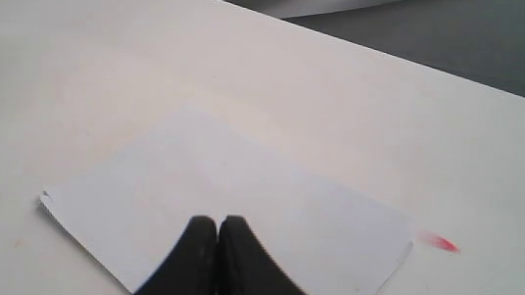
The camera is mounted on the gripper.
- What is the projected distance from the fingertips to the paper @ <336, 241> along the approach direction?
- 28.0 cm
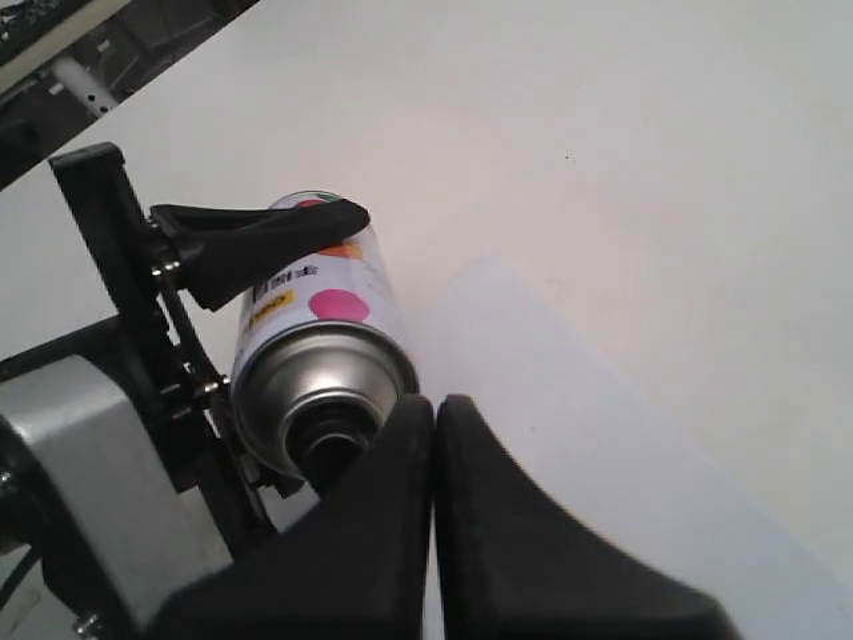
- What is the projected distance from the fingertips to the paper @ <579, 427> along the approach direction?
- 18.9 cm
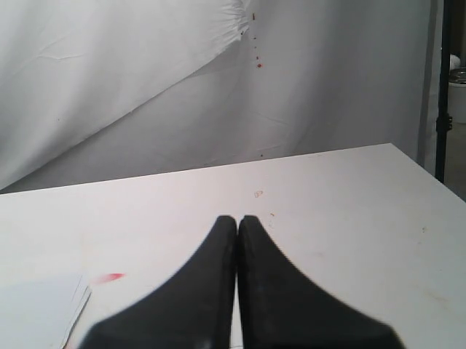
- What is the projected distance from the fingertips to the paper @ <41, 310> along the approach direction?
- 21.7 cm
